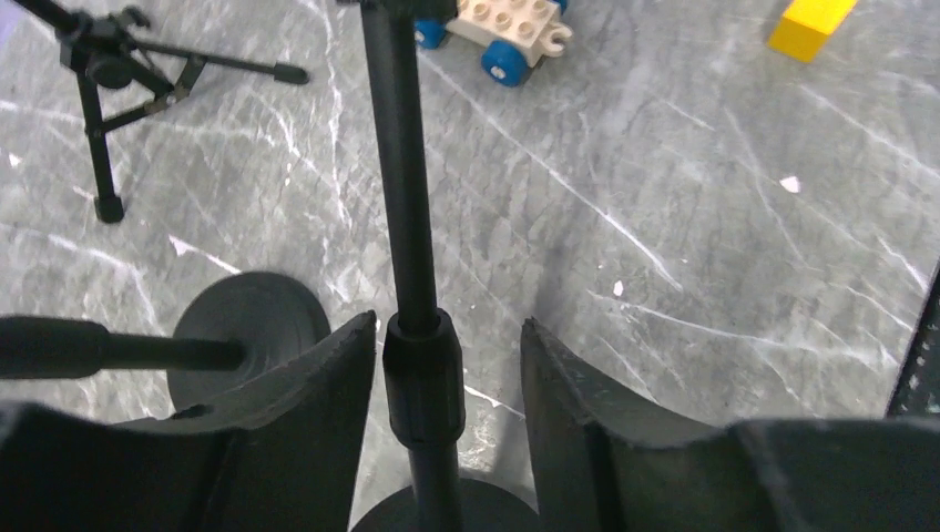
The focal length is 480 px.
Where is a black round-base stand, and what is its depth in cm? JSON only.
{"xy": [256, 310], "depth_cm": 29.5}
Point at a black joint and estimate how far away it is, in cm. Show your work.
Location: (422, 359)
Opposite edges: (386, 383), (462, 375)
Size in pixels = sqrt((462 - 386)**2 + (383 - 375)**2) = 76 px
Physical size ~ 2.2 cm
Distance = focal length * physical size / size in pixels = 480 * 2.2 / 76 = 13.9 cm
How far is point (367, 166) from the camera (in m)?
0.316
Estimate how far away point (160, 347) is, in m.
0.231
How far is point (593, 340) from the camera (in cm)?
26.1
